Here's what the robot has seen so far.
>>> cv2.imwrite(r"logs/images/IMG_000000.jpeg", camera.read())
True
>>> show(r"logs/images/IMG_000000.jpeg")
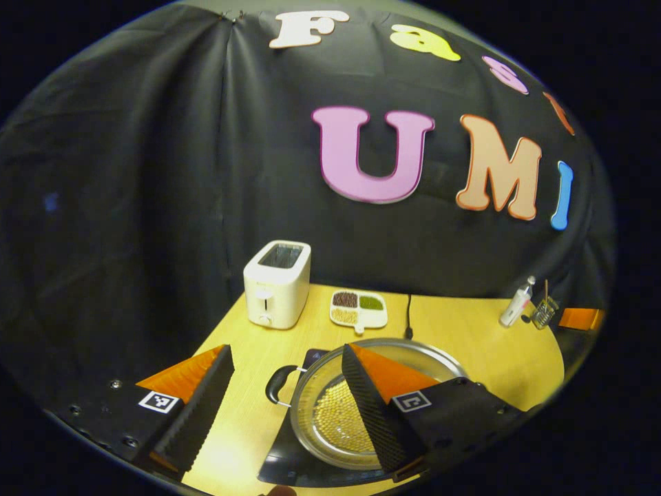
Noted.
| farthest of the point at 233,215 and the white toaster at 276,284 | point at 233,215 |
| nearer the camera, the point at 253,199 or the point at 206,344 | point at 206,344 |
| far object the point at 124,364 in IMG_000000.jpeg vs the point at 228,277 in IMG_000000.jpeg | point at 228,277 in IMG_000000.jpeg |
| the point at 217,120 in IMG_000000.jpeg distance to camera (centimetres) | 50.0 |
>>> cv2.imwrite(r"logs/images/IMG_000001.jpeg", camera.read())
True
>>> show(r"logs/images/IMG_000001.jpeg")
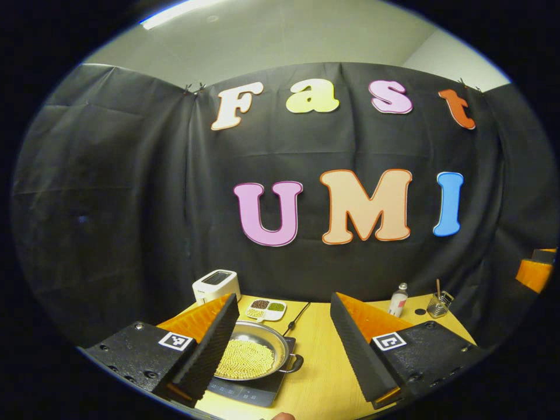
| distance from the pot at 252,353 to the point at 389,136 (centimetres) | 95.4 |
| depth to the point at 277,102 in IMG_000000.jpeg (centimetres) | 48.1 |
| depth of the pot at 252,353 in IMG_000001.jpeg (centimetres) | 36.1 |
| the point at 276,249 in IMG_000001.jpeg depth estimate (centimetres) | 75.9 |
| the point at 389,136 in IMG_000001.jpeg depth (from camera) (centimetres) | 58.9 |
